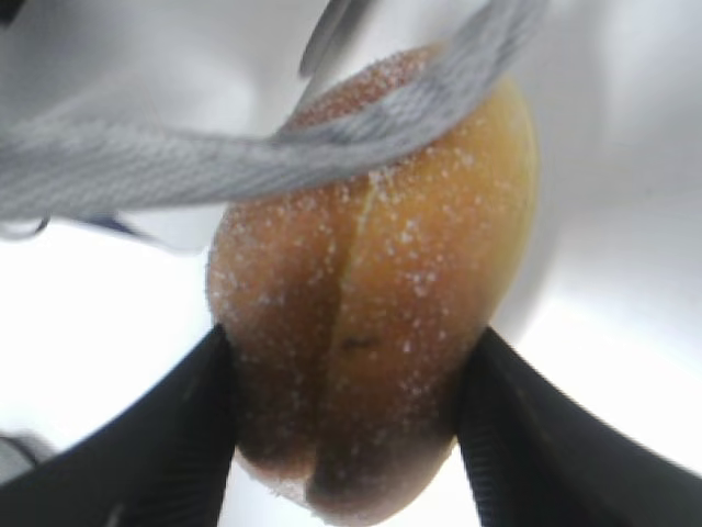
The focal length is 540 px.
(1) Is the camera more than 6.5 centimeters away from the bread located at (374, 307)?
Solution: Yes.
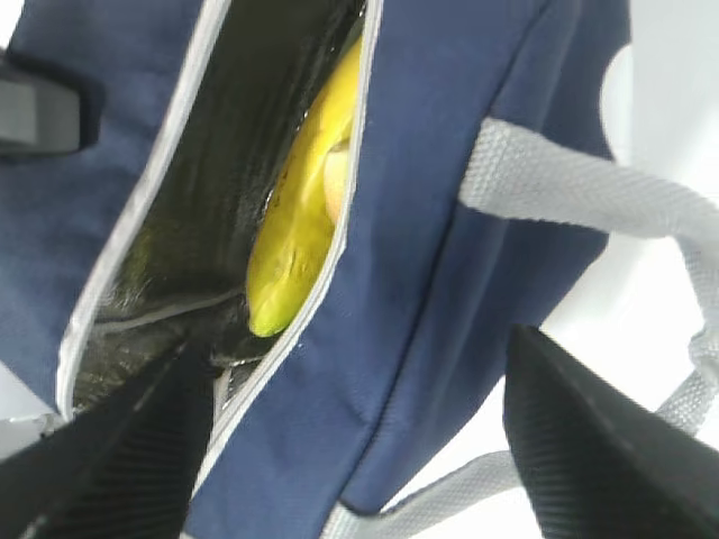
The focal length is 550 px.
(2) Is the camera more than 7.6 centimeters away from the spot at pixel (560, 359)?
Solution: Yes.
